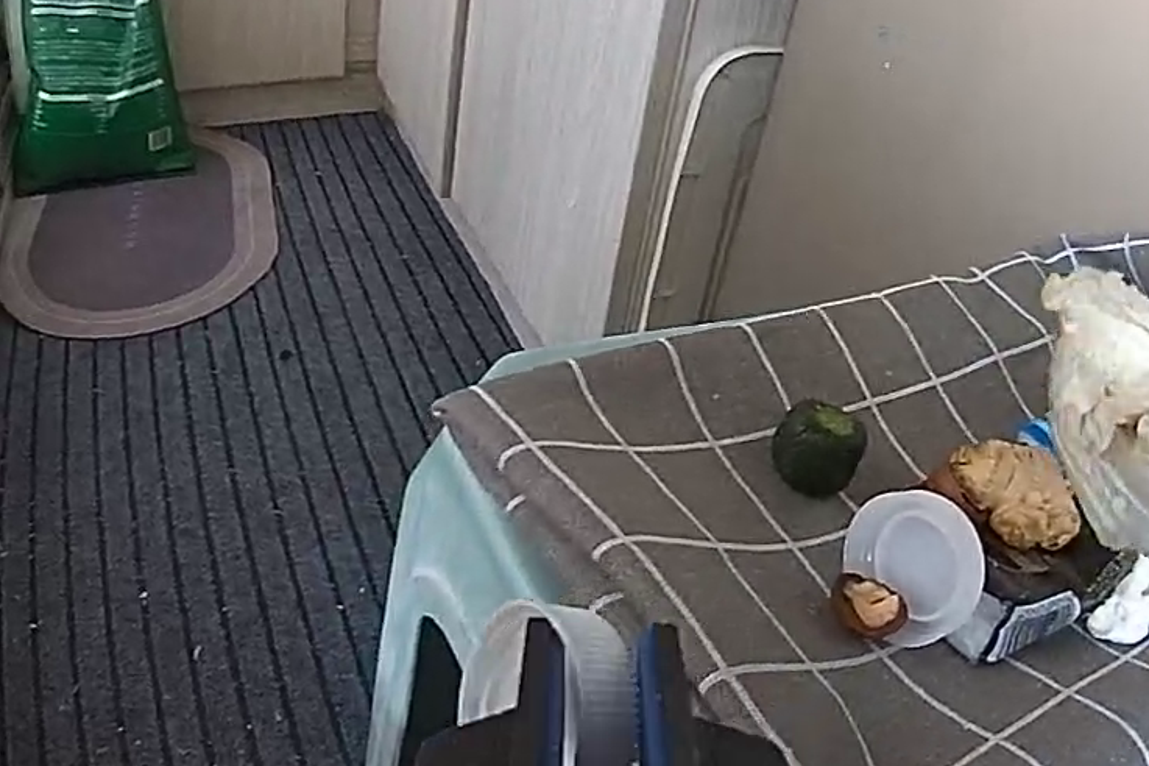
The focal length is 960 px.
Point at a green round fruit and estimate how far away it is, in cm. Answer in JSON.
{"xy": [819, 445], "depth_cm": 26.8}
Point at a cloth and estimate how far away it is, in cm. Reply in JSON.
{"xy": [1000, 749], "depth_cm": 19.8}
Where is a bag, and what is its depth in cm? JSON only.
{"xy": [1140, 420], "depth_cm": 14.5}
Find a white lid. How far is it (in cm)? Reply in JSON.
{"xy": [911, 551], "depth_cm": 22.8}
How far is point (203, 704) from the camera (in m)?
0.656
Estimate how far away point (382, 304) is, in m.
1.075
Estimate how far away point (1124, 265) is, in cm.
36.8
